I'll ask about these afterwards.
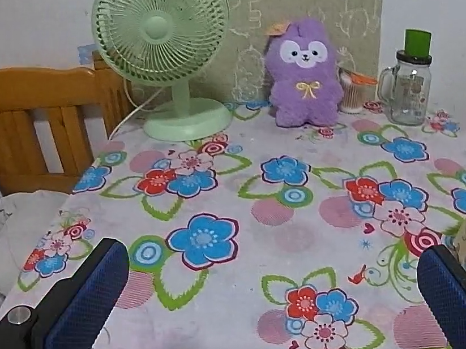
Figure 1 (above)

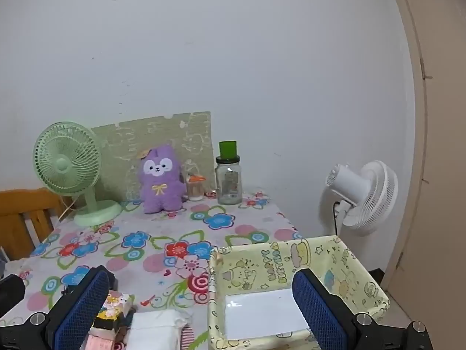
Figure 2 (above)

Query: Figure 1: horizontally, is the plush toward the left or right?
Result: right
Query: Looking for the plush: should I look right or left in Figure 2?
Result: left
